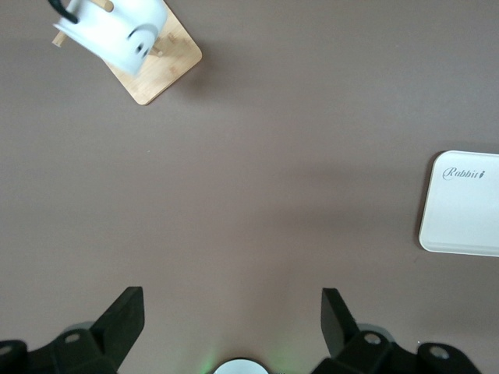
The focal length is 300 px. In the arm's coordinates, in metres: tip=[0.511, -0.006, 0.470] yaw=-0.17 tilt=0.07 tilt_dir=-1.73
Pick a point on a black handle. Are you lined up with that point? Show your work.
Black handle: at (68, 15)
Spot straight below the gripper: (247, 183)
Error right in the image ≈ -0.158 m
Error up in the image ≈ 0.209 m
Image right, in the arm's axes = (cos(yaw), sin(yaw)) = (cos(-0.17), sin(-0.17)) = (0.986, -0.169)
Image up, in the arm's axes = (-sin(yaw), cos(yaw)) = (0.169, 0.986)
Move = error right * image right + error up * image up = -0.158 * (0.986, -0.169) + 0.209 * (0.169, 0.986) = (-0.120, 0.233) m
Target = tip + move = (0.511, -0.006) + (-0.120, 0.233) = (0.391, 0.227) m
Distance to move = sqrt((-0.120)^2 + 0.233^2) = 0.262 m
Lined up (within 0.02 m)? 0.262 >= 0.02, so no
